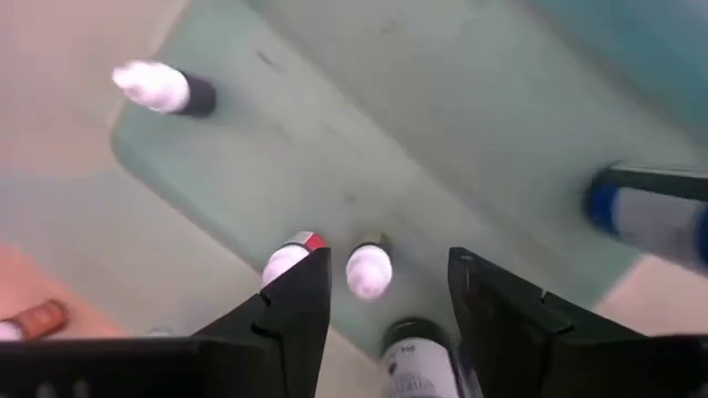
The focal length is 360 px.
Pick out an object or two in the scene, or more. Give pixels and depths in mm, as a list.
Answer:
- white-capped bottle (367,271): 130 mm

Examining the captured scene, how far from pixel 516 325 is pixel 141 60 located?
189 millimetres

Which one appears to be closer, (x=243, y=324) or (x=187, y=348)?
(x=187, y=348)

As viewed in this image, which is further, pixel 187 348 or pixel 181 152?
pixel 181 152

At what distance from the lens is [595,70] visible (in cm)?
14.8

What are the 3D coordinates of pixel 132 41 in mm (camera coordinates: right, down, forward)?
(-107, -75, 167)

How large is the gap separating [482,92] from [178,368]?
15.3cm

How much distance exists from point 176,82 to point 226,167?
0.155 feet

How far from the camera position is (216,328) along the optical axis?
6.0 centimetres

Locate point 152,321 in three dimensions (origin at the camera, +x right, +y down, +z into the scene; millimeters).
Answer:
(-109, 64, 187)

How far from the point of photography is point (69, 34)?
170 millimetres

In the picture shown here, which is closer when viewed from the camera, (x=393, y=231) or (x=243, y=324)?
(x=243, y=324)

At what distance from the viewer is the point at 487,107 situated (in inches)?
6.10

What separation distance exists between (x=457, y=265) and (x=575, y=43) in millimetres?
116

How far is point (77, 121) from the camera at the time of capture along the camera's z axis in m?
0.176

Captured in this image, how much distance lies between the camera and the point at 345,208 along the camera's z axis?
0.551 ft

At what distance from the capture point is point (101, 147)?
6.94 inches

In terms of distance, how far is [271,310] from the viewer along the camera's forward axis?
0.219ft
